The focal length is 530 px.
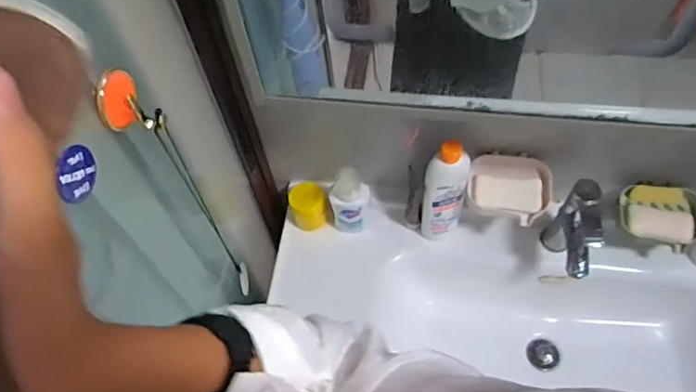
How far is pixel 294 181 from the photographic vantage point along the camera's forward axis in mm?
1003

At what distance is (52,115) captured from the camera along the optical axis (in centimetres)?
20.5

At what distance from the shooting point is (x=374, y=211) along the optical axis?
3.104 feet

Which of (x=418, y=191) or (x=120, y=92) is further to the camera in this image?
(x=418, y=191)

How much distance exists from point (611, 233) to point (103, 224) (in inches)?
30.56

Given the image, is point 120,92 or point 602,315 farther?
point 602,315

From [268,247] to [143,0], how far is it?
54.4 centimetres

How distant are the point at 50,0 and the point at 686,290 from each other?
1004 mm

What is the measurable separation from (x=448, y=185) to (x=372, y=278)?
25.6cm

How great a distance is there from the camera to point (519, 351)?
0.988 metres

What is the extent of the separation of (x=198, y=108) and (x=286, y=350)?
1.471 feet

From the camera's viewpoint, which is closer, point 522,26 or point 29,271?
point 29,271

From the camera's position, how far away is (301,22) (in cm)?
93.5

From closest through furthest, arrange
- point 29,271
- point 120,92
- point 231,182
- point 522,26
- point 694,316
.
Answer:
point 29,271
point 120,92
point 231,182
point 694,316
point 522,26

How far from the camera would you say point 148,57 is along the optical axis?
1.860 ft

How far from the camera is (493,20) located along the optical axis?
1.008 meters

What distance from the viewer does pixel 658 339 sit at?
3.151ft

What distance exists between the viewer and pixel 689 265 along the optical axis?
87.1 centimetres

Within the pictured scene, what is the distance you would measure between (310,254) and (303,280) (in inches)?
1.82

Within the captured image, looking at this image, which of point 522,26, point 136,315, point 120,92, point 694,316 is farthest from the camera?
point 522,26

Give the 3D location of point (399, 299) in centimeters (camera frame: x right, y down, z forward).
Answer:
(9.6, 19.3, 98.3)

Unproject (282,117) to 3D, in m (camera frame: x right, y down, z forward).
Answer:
(-0.124, -0.149, 1.015)

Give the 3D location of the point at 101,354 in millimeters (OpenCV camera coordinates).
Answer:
(-109, 70, 237)
